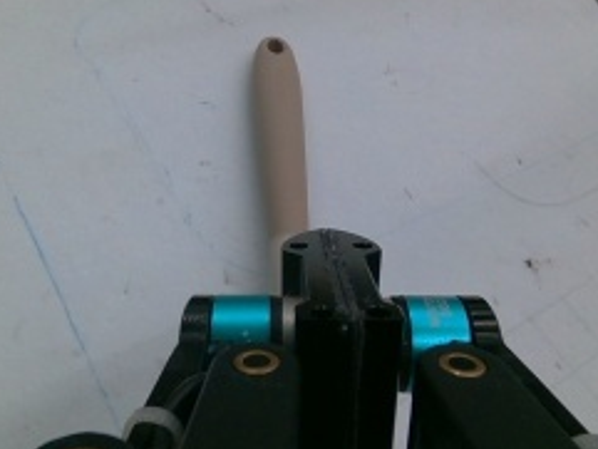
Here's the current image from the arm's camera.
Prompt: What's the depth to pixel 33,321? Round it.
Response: 16 cm

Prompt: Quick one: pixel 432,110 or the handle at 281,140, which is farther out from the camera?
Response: pixel 432,110

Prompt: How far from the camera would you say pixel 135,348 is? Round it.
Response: 17 cm

